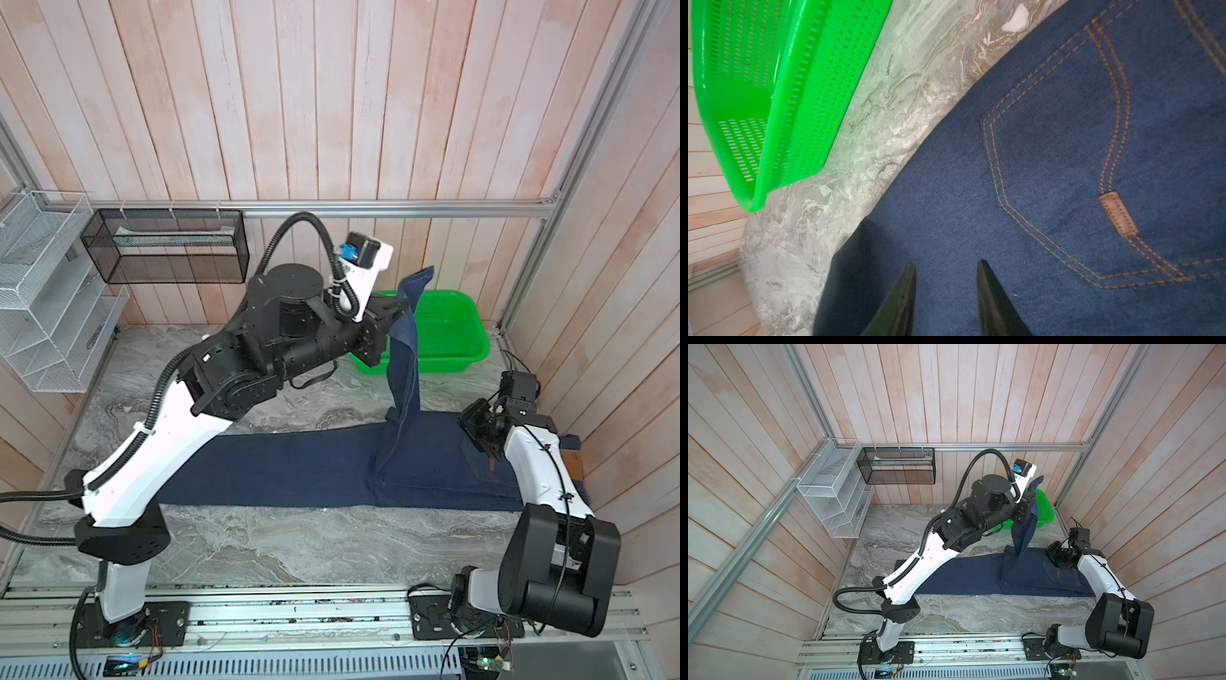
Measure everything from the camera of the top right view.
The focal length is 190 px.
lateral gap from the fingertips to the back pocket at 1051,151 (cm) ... right 8.1
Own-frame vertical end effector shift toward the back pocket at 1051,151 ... up
